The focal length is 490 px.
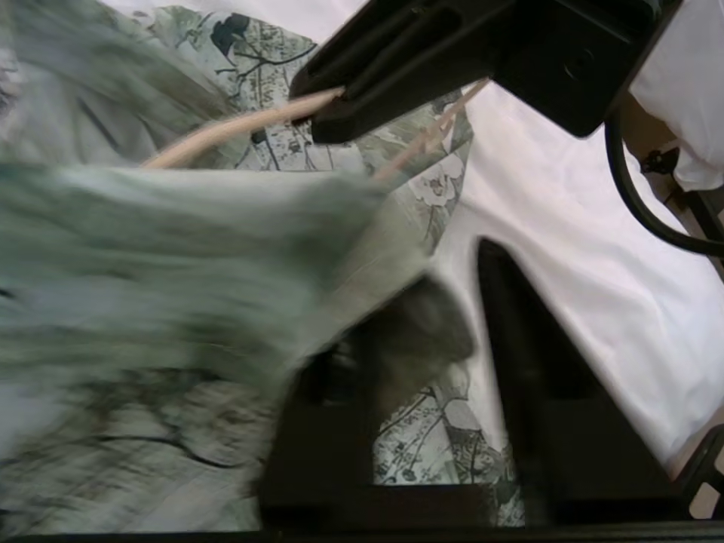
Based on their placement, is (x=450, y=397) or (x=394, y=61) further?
(x=450, y=397)

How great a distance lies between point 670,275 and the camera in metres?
0.383

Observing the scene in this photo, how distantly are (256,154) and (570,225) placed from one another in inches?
9.08

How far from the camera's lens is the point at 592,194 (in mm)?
377

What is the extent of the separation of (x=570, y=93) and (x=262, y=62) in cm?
20.2

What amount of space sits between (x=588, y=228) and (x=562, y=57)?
0.820ft

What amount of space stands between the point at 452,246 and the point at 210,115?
16.9 centimetres

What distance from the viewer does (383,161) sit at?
31.1 centimetres

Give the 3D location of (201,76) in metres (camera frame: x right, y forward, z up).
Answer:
(-0.089, 0.277, 0.109)

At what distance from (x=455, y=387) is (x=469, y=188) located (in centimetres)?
13.9

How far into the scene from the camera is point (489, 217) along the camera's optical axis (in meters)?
0.341

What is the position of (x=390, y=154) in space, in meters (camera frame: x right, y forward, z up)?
(0.018, 0.314, 0.075)

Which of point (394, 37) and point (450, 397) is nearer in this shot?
point (394, 37)

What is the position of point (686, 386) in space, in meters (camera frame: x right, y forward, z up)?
(0.257, 0.374, -0.091)

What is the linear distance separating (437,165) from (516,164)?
7.2cm

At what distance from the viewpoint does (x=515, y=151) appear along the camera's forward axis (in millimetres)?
360

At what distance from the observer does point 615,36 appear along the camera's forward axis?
134 mm

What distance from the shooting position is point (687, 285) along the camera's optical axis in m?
0.389

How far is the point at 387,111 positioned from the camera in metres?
0.137

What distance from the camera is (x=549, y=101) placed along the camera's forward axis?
0.510 ft

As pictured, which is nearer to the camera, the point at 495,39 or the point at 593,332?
the point at 495,39
